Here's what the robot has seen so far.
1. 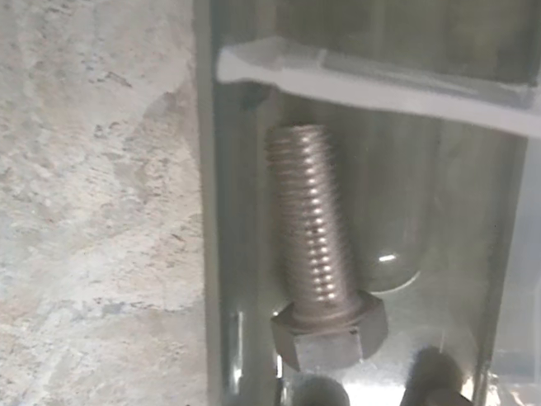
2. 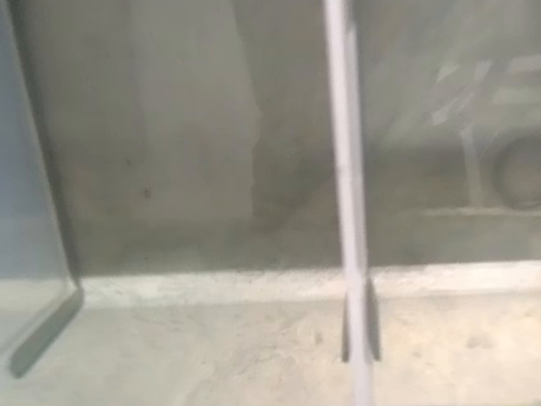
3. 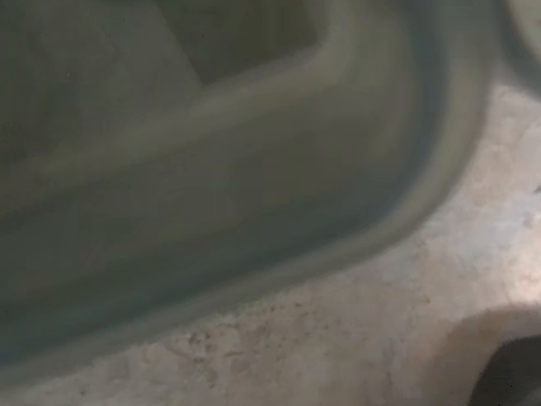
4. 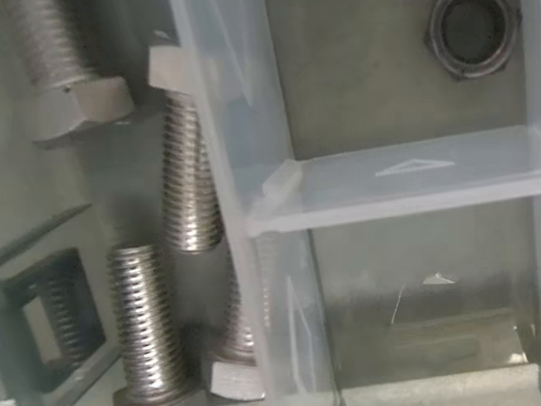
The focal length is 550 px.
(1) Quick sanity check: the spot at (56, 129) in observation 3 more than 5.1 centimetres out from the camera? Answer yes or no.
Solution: Yes
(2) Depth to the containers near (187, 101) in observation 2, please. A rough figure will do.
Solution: 12 centimetres
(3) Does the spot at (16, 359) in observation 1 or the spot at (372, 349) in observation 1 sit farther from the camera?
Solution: The spot at (16, 359) in observation 1
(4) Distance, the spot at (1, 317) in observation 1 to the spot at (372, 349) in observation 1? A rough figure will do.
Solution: 9 centimetres
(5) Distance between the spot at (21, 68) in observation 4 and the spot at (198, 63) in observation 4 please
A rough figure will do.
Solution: 8 centimetres
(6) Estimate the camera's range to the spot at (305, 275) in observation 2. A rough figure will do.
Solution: 13 centimetres
